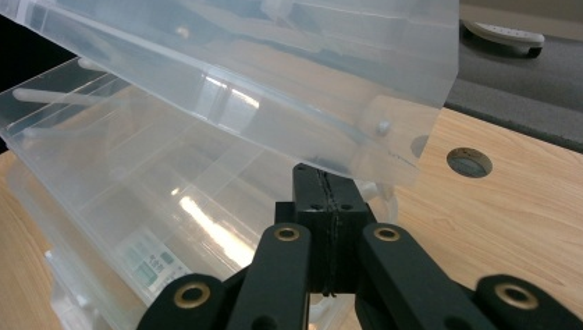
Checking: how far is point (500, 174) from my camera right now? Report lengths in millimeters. The depth is 348 mm.
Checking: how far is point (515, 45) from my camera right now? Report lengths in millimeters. The depth is 1517 mm.
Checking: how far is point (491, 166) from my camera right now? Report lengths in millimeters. The depth is 357 mm.
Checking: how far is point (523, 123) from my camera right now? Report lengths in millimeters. The depth is 1230 mm.
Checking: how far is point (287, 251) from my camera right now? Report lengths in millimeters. The depth is 66 mm.
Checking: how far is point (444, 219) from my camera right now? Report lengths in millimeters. The depth is 315 mm.
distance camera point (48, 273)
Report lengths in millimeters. It's about 317 mm away.
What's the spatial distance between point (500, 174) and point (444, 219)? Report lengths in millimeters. Approximately 99 mm.
